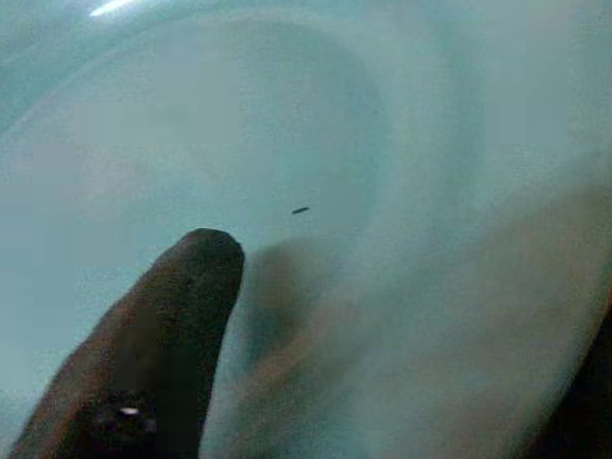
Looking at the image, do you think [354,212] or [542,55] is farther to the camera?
[354,212]

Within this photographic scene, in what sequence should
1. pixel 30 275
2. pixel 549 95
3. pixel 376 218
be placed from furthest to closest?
pixel 30 275, pixel 376 218, pixel 549 95

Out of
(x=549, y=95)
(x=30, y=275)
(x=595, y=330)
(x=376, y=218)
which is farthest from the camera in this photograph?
(x=30, y=275)

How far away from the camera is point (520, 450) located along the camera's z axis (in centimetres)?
6.1

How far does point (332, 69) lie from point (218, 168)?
4.1 centimetres

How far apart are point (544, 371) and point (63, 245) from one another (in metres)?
0.122

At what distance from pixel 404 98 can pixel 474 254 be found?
51mm

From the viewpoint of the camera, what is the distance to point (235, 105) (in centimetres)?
14.5

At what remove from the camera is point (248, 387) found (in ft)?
0.321

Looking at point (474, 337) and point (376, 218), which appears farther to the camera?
point (376, 218)

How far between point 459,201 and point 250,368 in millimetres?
50

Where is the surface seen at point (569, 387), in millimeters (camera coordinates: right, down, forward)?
(32, 19, 63)

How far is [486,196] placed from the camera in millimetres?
85

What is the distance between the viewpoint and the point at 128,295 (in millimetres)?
80

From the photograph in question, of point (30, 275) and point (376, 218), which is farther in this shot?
point (30, 275)

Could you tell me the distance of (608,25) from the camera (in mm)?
84

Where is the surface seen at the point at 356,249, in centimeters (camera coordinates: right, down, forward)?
(1.0, 0.4, 10.5)

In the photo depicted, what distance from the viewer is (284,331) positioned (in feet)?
0.333

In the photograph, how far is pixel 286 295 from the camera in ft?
0.348

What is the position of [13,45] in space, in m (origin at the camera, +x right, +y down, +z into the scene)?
(-0.108, -0.068, 0.188)

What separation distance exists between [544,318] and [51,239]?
4.96 inches

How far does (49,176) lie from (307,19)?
92 mm

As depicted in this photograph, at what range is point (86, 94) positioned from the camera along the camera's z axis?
0.175 m
